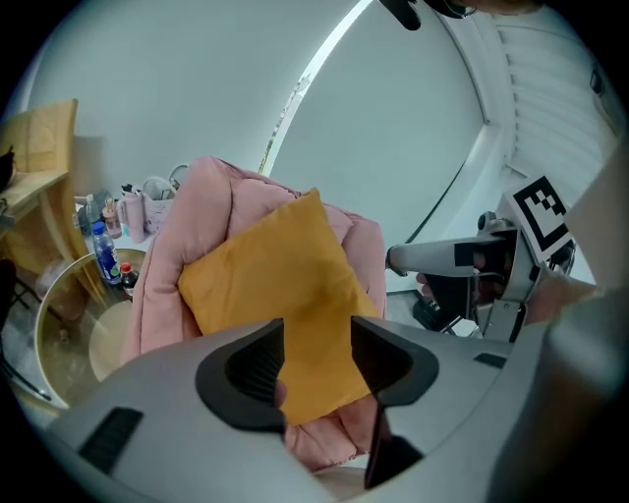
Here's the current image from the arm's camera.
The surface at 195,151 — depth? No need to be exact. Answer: 49 cm
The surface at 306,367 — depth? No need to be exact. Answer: 22 cm
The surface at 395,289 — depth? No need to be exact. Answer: 181 cm
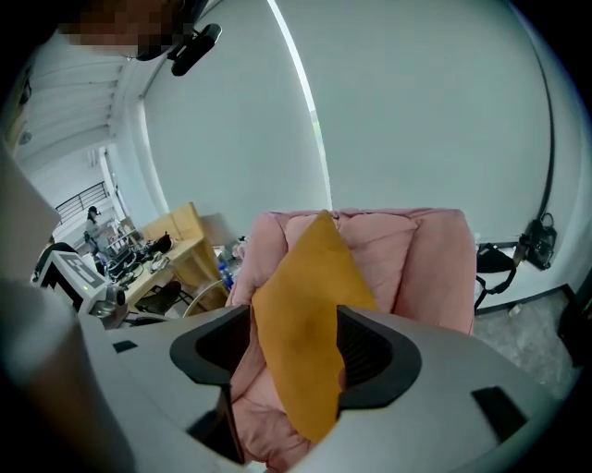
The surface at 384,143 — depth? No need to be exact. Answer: 48 cm
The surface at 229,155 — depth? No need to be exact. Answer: 78 cm
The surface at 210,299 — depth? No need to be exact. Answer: 107 cm
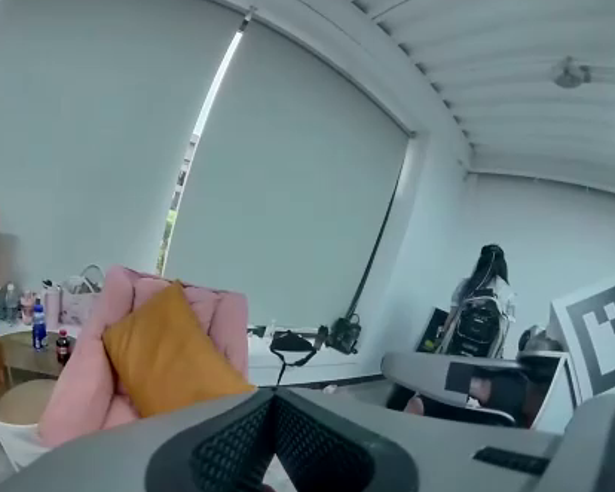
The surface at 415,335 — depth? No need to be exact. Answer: 255 cm
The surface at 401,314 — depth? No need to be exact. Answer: 225 cm
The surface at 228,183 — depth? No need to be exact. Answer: 127 cm
